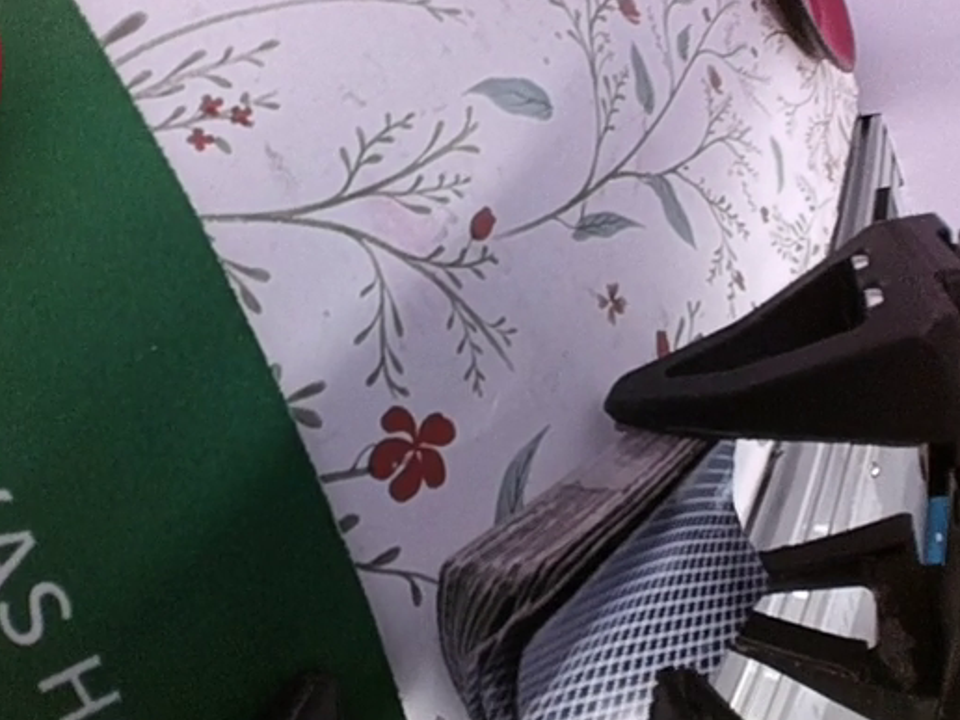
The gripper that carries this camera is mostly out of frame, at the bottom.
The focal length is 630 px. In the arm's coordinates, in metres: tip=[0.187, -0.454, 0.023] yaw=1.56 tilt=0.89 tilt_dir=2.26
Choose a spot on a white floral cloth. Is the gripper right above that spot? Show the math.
White floral cloth: pixel (486, 172)
Where the gripper would land: (414, 664)
Gap right in the picture ~ 0.017 m
Gap up in the picture ~ 0.097 m
Picture right, in the arm's axes = (cos(yaw), sin(yaw)) = (cos(1.56), sin(1.56)) = (0.011, 1.000)
Picture up, in the arm's axes = (-sin(yaw), cos(yaw)) = (-1.000, 0.011)
Move = gap right * picture right + gap up * picture up = 0.017 * (0.011, 1.000) + 0.097 * (-1.000, 0.011) = (-0.097, 0.018) m
Goal = tip + move = (0.187, -0.454) + (-0.097, 0.018) = (0.090, -0.436) m
Distance to move = sqrt((-0.097)**2 + 0.018**2) = 0.099 m
Lined up (within 0.02 m)? 0.099 >= 0.02, so no
